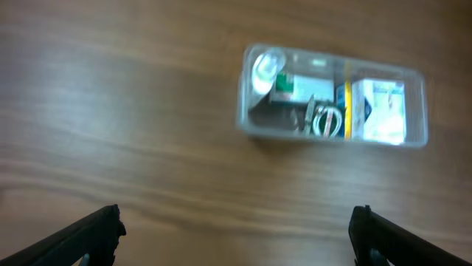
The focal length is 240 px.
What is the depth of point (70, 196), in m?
0.357
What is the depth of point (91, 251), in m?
0.079
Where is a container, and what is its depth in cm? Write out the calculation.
Pixel: (321, 83)
Edges: (330, 140), (338, 56)
Apparent size = sqrt((338 - 330)^2 + (140 - 56)^2) = 84 px
Physical size ≈ 13.9 cm
Distance from the camera = focal length * physical size / apparent size = 240 * 13.9 / 84 = 39.7 cm
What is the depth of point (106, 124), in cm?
38.3
